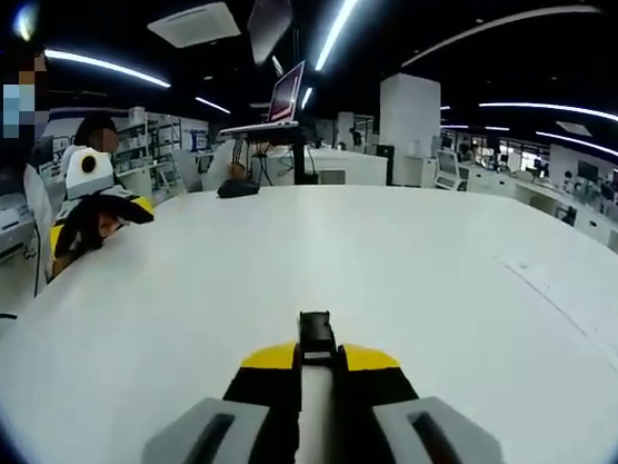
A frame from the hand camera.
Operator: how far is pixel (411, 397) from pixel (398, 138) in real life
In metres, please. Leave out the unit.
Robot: 5.007
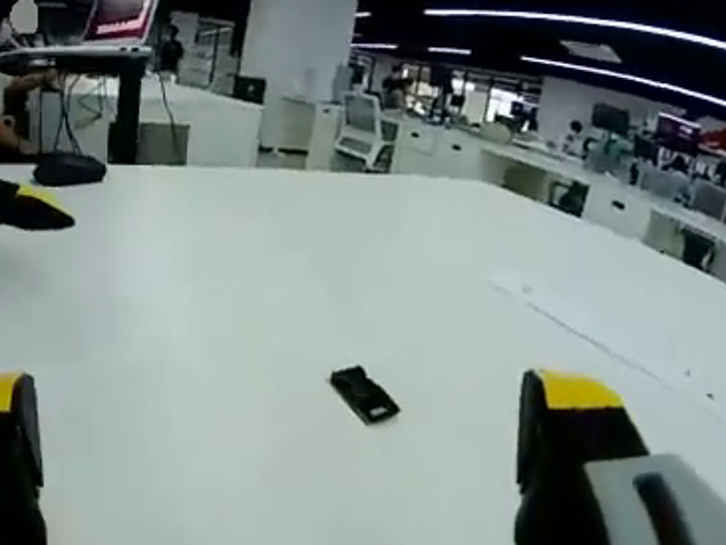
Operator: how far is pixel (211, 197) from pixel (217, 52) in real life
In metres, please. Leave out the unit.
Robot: 5.267
